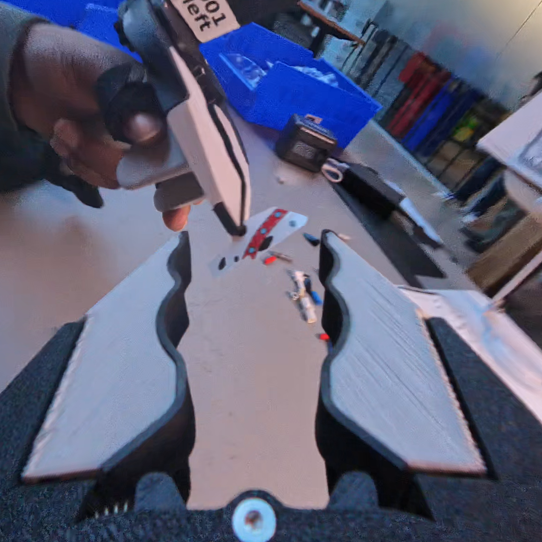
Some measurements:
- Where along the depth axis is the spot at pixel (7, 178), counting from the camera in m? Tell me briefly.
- About 0.26 meters from the camera.
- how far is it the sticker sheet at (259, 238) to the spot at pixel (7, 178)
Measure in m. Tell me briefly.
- Just about 0.20 meters.
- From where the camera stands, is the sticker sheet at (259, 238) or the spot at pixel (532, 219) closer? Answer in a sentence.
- The sticker sheet at (259, 238) is closest.
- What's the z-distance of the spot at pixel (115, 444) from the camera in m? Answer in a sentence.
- The spot at pixel (115, 444) sits about 0.06 meters away.
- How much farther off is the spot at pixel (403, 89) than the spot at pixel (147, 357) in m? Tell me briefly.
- 4.92 meters more distance.
